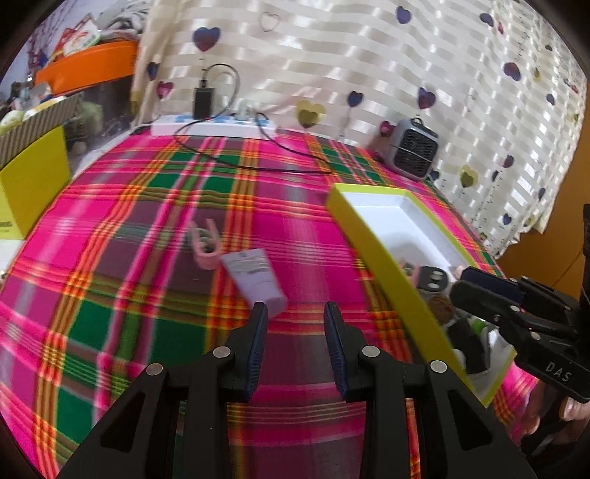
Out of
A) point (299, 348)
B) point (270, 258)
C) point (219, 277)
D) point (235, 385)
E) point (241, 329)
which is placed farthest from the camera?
point (270, 258)

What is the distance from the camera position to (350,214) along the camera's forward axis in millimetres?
231

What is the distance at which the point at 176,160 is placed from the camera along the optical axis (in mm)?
285

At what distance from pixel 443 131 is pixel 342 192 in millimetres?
473

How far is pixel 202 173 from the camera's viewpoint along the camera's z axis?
0.896ft

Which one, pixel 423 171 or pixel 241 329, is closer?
pixel 241 329

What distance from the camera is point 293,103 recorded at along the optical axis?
43.8 centimetres

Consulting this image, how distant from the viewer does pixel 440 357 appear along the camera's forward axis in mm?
140

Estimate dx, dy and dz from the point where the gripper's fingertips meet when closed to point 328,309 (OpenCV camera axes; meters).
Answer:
(0.017, -0.006, -0.021)

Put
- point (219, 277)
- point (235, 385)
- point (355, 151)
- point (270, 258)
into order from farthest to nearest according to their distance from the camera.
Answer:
point (355, 151) > point (270, 258) > point (219, 277) > point (235, 385)

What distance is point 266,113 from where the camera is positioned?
450mm

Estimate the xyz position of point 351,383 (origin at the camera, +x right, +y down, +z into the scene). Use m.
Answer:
(0.019, 0.044, 0.065)

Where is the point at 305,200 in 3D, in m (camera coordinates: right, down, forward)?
(0.014, -0.062, 0.278)

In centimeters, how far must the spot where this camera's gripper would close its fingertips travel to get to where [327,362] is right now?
5.1

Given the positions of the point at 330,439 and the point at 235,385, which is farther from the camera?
the point at 330,439

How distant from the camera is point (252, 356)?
0.078m

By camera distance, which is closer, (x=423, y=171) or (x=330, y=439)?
(x=330, y=439)

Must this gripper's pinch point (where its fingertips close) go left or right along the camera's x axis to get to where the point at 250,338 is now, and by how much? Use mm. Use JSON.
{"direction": "left", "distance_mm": 18}

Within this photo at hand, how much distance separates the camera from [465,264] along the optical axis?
24.0 cm

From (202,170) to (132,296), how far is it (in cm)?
20.1

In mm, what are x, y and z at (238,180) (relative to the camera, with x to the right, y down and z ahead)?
(-73, -91, 277)

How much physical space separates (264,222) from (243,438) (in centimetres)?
19.3

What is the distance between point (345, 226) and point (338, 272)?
6.1 centimetres

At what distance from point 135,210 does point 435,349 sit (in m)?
0.313

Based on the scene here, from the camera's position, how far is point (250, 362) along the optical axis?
0.247 ft

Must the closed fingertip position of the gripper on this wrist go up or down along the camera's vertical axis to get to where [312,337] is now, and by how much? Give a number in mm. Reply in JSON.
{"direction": "down", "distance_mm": 28}

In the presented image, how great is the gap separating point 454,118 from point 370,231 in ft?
1.745
